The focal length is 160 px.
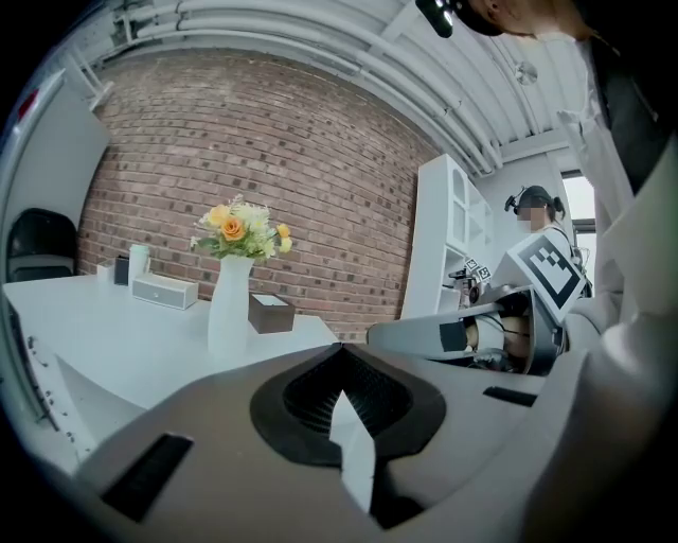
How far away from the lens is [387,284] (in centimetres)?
108.5

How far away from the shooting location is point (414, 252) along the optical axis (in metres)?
1.06

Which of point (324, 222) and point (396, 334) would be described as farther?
point (324, 222)

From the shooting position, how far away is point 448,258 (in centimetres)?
106.0

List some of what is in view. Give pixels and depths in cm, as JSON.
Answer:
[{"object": "vase", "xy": [230, 308], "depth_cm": 31.6}, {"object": "flowers", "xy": [242, 228], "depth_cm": 25.1}]

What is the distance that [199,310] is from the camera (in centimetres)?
50.3

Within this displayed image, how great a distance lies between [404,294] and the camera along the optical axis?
1.16 m

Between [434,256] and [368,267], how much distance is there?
16.90 inches

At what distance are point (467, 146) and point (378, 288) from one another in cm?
203.1

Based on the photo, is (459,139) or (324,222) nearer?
(324,222)

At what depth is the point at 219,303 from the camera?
12.15 inches

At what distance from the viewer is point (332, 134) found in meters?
0.86

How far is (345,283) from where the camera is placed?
37.52 inches

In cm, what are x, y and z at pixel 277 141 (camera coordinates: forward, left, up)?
(73.3, 36.0, 73.0)

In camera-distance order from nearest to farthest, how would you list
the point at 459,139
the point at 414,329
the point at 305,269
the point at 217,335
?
the point at 414,329, the point at 217,335, the point at 305,269, the point at 459,139

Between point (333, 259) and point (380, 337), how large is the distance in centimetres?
79.6

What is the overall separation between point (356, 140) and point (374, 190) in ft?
1.28

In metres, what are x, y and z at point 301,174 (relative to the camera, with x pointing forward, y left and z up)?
(0.807, 0.217, 0.534)
